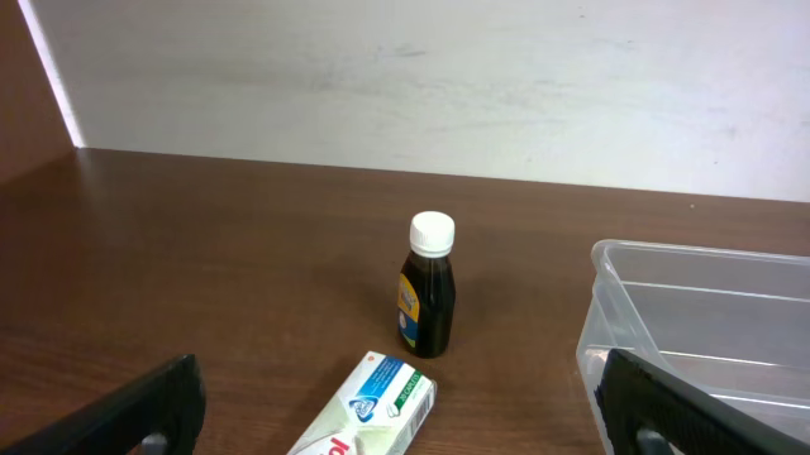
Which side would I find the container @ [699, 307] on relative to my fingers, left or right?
Right.

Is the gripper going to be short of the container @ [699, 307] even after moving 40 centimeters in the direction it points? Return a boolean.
False

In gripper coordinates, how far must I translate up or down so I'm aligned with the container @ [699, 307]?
11.2 centimeters down.

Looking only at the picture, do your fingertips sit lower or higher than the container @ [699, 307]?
Lower.

